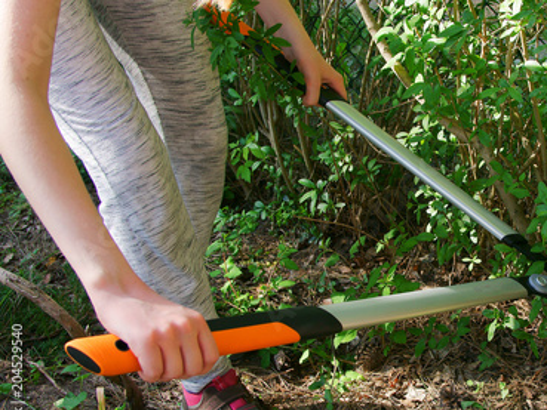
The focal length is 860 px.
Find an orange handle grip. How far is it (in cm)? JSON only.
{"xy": [224, 336], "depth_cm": 80.2}
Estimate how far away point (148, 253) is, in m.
0.991
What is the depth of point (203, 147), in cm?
112.1
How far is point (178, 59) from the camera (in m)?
1.050
